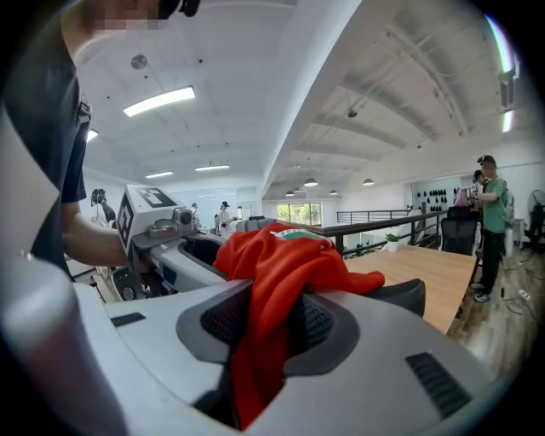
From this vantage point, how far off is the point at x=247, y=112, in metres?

2.866

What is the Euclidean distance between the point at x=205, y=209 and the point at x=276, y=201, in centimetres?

344.1

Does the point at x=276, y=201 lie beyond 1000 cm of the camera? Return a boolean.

False

